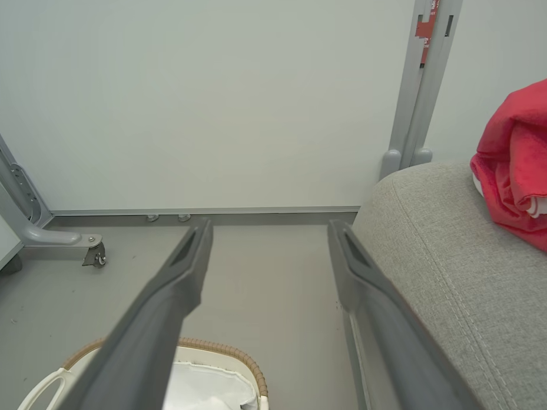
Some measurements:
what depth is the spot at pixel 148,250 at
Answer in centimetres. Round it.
About 79 cm.
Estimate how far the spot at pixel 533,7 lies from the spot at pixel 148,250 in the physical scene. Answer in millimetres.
About 984 mm.
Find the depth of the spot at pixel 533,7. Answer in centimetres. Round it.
About 51 cm.
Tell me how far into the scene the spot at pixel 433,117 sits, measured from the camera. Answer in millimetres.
About 634 mm.
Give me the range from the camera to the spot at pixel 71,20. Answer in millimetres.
About 534 mm.
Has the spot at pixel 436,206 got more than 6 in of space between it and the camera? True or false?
True.
